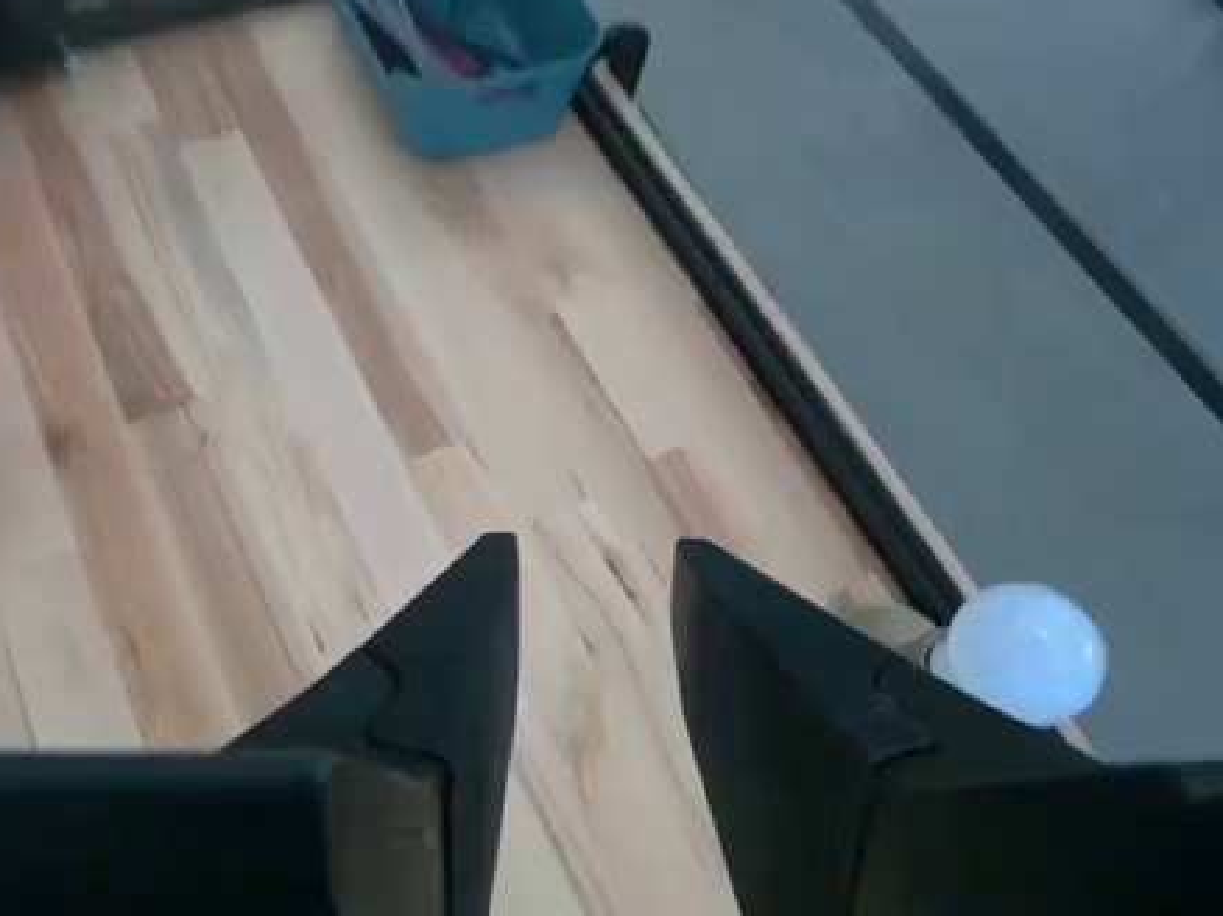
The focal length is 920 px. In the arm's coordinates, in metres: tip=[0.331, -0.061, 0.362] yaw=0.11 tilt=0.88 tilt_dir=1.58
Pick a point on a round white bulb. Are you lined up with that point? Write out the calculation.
Round white bulb: at (1020, 652)
Spot straight below the gripper: (432, 841)
Offset right in the picture ≈ 0.230 m
Offset up in the picture ≈ 0.062 m
Picture right, in the arm's axes = (cos(yaw), sin(yaw)) = (cos(0.11), sin(0.11)) = (0.994, 0.110)
Picture up, in the arm's axes = (-sin(yaw), cos(yaw)) = (-0.110, 0.994)
Move = offset right · picture right + offset up · picture up = 0.230 · (0.994, 0.110) + 0.062 · (-0.110, 0.994) = (0.222, 0.087) m
Target = tip + move = (0.331, -0.061) + (0.222, 0.087) = (0.553, 0.026) m
Length of the move = √(0.222² + 0.087²) = 0.238 m
Lined up (within 0.02 m)? 0.238 ≥ 0.02, so no
